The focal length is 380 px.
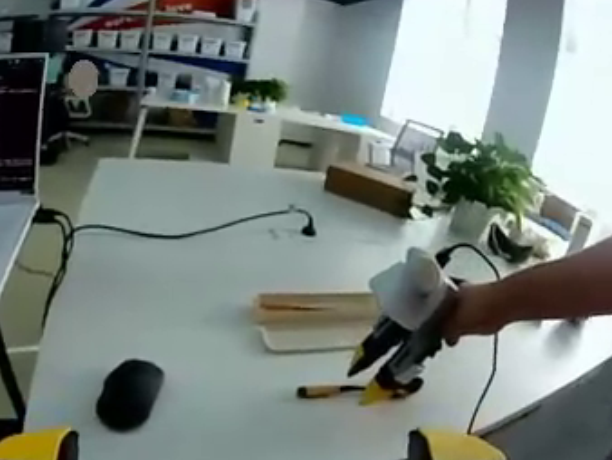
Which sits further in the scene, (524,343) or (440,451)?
(524,343)

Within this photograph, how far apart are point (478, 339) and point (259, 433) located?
47.9 centimetres

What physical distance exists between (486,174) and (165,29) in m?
5.21

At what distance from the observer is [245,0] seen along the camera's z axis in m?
4.83

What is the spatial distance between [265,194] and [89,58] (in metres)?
5.10

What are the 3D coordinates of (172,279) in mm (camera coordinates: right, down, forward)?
(-228, 84, 625)

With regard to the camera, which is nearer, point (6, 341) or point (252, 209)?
point (252, 209)

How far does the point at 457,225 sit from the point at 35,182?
1227 millimetres

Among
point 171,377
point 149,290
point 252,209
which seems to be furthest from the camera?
point 252,209

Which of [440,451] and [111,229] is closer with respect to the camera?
[440,451]

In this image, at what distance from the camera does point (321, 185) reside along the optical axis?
4.546ft

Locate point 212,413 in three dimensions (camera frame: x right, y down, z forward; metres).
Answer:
(-0.103, 0.210, 0.392)

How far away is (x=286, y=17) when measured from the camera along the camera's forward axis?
513.6 cm

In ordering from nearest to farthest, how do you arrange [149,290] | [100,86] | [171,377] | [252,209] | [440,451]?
1. [440,451]
2. [171,377]
3. [149,290]
4. [252,209]
5. [100,86]

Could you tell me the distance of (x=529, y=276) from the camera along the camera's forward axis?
0.35 m

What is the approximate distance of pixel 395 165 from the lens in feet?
10.45

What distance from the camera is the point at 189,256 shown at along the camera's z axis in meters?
0.71

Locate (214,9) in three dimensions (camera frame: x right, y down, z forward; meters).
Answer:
(-1.257, -3.328, 4.950)

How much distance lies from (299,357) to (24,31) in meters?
4.31

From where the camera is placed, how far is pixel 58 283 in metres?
0.53

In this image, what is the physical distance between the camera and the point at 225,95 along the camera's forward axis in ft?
11.02

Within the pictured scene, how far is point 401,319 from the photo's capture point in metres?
0.38

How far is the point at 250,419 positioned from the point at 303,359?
13.8cm
